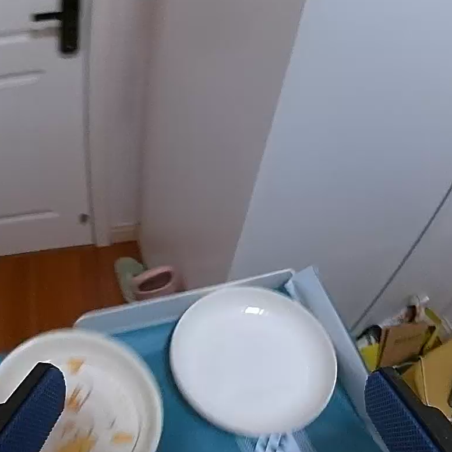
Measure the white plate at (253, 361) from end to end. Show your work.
Physical size ≈ 19.0 cm
Edge pixels: (193, 302), (312, 421)
Size in pixels = √((312 − 193)² + (421 − 302)²) = 168 px
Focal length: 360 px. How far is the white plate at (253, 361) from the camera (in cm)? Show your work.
Depth = focal length × physical size / size in pixels = 360 × 19.0 / 168 = 40.7 cm
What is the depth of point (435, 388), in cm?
84.8
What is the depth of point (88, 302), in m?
1.313
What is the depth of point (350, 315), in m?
0.902
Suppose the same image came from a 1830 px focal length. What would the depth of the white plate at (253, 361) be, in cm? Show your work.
Depth = focal length × physical size / size in pixels = 1830 × 19.0 / 168 = 207.0 cm
